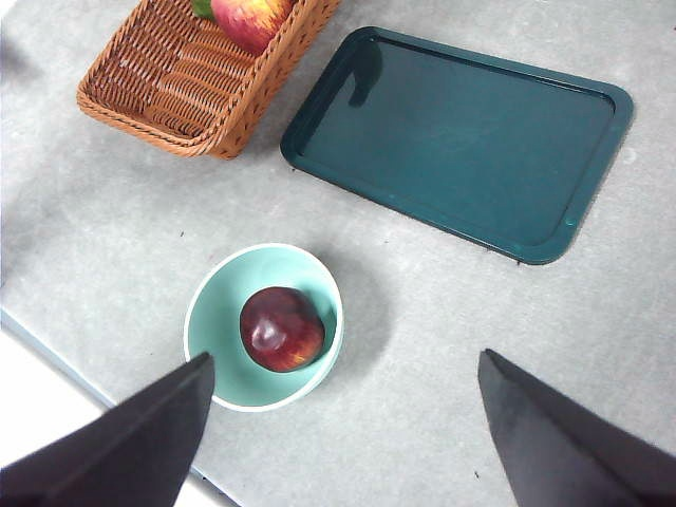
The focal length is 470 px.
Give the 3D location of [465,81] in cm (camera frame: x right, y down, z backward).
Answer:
(10.5, -15.1, -42.3)

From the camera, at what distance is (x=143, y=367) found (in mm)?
412

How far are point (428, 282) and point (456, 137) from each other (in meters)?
0.13

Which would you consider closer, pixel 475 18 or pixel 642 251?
pixel 642 251

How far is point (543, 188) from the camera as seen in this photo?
36.8 centimetres

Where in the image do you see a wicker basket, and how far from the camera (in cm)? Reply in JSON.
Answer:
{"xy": [195, 79], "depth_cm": 50.6}

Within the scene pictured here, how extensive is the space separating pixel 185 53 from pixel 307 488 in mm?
453

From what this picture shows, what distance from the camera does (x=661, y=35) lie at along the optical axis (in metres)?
0.39

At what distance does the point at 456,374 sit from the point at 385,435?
67mm

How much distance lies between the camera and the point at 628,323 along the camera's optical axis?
323 mm

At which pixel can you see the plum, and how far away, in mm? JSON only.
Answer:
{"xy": [282, 329], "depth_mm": 328}

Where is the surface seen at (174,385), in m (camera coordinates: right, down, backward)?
(-0.037, 0.028, -0.102)

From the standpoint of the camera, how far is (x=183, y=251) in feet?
1.46

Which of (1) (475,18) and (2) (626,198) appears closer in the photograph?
(2) (626,198)

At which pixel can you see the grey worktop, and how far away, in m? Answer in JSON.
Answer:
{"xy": [444, 350], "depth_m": 0.349}

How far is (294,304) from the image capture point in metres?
0.34

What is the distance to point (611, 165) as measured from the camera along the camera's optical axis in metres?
0.36

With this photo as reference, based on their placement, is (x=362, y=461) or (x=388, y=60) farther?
(x=388, y=60)

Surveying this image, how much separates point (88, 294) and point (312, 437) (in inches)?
10.32

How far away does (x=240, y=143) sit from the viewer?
0.46 m

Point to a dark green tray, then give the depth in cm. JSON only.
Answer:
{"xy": [459, 138], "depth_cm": 40.4}
